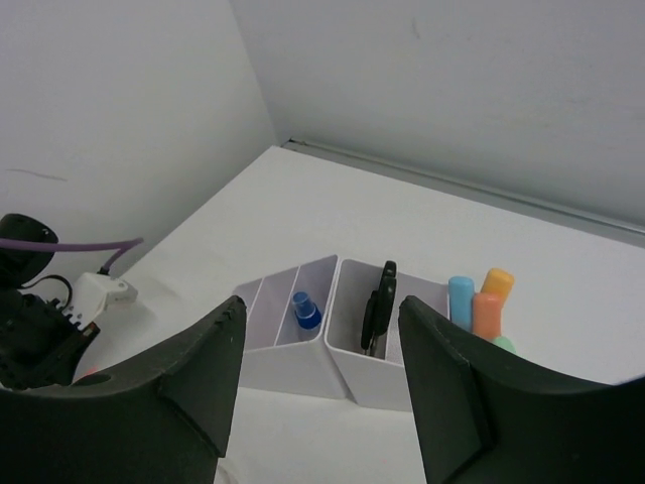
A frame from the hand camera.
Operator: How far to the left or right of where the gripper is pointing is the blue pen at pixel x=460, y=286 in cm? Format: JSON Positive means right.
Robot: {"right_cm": 12.3}
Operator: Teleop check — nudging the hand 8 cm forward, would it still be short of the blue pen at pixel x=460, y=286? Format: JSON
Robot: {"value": true}
